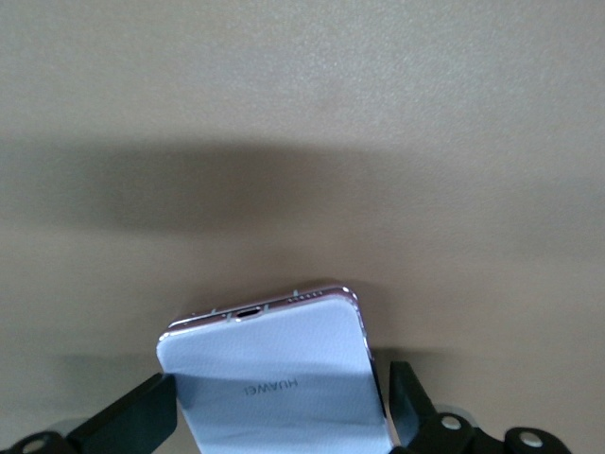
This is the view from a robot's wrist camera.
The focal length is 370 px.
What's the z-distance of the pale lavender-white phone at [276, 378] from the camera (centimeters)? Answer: 13.4 cm
